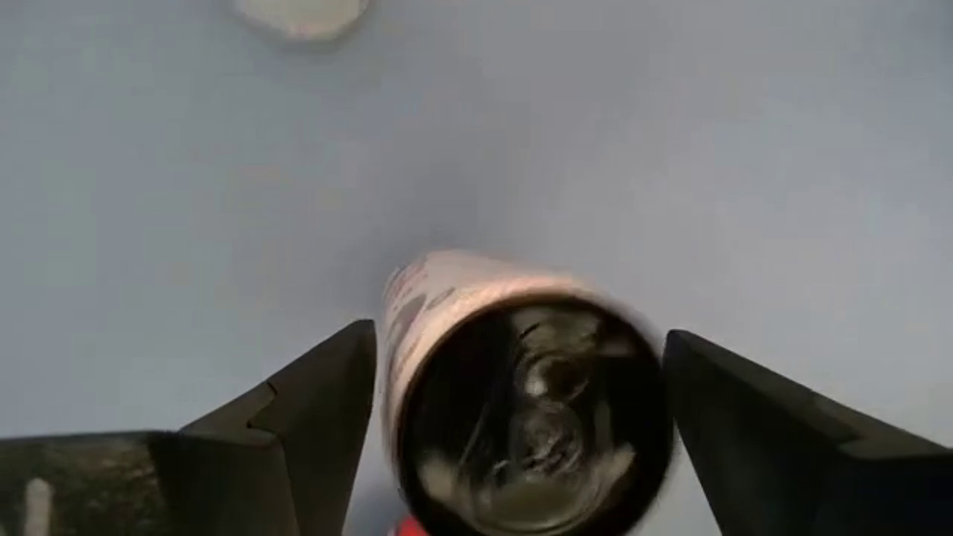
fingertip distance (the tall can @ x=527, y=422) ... 1.6 cm
